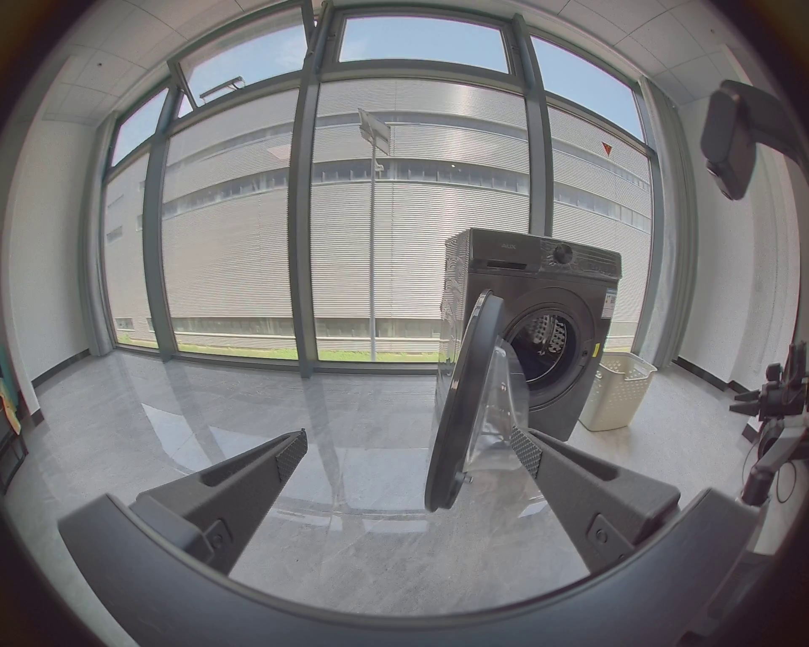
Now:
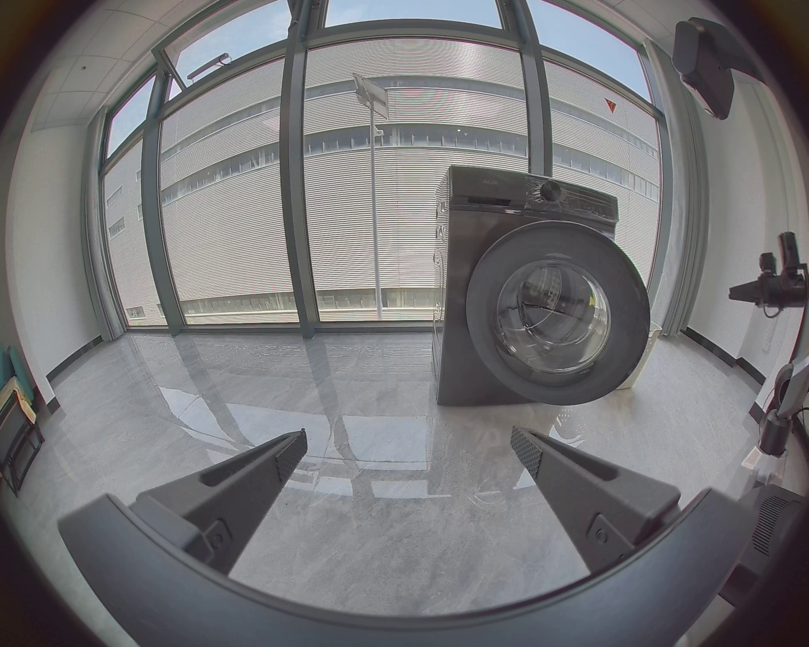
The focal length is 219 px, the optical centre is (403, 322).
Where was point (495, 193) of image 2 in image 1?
[513, 257]
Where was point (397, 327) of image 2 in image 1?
[397, 370]
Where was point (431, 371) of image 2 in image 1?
[435, 418]
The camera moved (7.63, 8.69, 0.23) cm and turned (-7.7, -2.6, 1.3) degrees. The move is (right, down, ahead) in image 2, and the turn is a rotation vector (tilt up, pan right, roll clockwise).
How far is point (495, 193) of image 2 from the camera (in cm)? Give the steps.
Same point in image 1: (513, 257)
Lens distortion: too large to triangulate
Depth by eye ≈ 50.2 cm
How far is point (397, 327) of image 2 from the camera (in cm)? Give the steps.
Same point in image 1: (397, 370)
Lens distortion: small
Corrected for the turn = (397, 370) rotated by (7.7, 2.6, -1.3) degrees = (408, 340)
Parallax in y = 340 - 327 = 13 px
Pixels from centre = 340 - 322 = 18 px
Depth = (focal length * move down - pixels from centre * move ahead) / parallax = (219 * 8.69 - 18 * 0.23) / 13 = (1903.11 - 4.14) / 13 = 1898.97 / 13 = 146.1 cm
